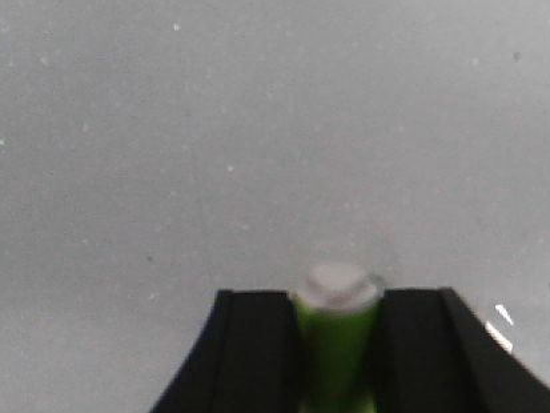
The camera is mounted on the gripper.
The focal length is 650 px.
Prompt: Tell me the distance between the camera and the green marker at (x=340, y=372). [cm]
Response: The green marker at (x=340, y=372) sits about 10.8 centimeters away.

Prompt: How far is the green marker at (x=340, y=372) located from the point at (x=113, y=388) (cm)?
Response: Best guess: 5.1 centimeters.

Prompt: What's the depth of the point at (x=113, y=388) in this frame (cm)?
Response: About 13.6 centimeters from the camera.

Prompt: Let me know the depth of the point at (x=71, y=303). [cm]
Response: The point at (x=71, y=303) sits about 13.2 centimeters away.

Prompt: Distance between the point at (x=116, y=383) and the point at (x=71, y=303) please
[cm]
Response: About 1.8 centimeters.

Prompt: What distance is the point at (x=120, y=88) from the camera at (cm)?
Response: 12.0 centimeters from the camera.

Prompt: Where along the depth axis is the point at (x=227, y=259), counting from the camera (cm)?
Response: Maybe 12.6 centimeters.

